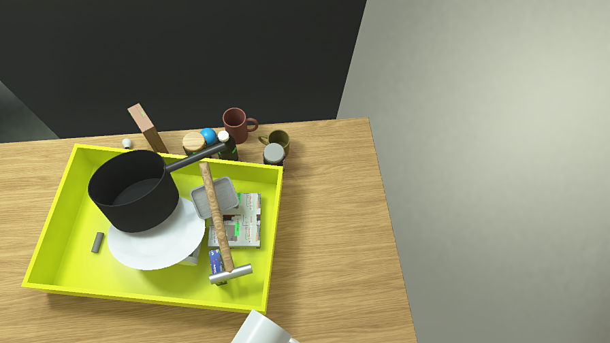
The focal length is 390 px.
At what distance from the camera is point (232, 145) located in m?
1.173

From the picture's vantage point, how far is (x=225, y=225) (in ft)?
3.769

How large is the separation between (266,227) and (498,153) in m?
1.536

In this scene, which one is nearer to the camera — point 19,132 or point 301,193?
point 301,193

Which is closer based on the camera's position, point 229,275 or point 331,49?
point 229,275

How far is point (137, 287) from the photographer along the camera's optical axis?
1095 millimetres

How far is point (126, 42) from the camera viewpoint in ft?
4.449

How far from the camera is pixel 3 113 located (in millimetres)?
2048

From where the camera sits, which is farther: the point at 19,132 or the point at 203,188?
the point at 19,132

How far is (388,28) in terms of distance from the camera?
8.083 feet

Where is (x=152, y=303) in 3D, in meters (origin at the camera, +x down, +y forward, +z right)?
(0.358, 1.072, -0.415)

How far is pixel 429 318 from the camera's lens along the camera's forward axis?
177.0cm

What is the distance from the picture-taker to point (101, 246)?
3.720 ft

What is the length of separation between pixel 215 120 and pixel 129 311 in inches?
39.93

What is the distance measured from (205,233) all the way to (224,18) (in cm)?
70.7

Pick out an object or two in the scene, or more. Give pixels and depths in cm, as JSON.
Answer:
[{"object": "tray", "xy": [222, 194], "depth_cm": 111.8}, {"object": "plate", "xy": [159, 240], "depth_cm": 106.5}, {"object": "cylinder", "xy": [97, 242], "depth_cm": 112.0}, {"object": "pot", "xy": [135, 182], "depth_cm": 116.2}]

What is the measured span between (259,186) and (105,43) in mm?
731

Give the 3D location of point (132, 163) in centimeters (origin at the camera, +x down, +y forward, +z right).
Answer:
(-2.2, 111.8, -48.9)
